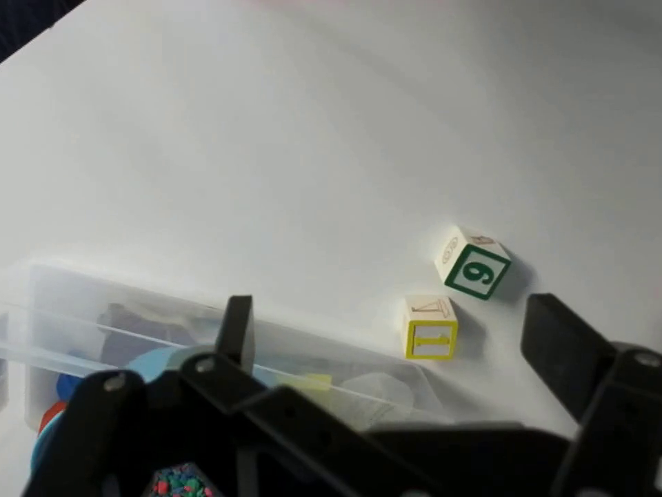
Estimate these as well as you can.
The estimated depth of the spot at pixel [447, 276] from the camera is 312 mm.
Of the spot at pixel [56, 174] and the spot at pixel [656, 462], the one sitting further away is the spot at pixel [56, 174].
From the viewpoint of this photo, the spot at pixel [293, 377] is 359 mm away.
